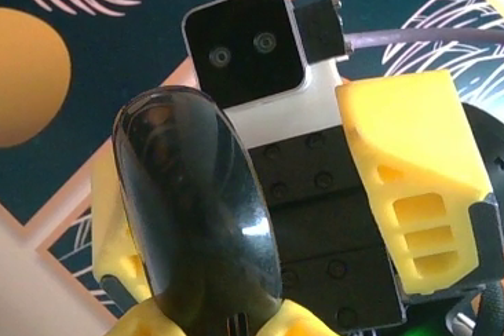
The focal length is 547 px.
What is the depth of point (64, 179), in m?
0.687
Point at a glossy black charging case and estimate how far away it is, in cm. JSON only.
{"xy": [194, 208], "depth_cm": 8.1}
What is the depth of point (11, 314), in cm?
68.4
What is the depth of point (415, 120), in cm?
11.6
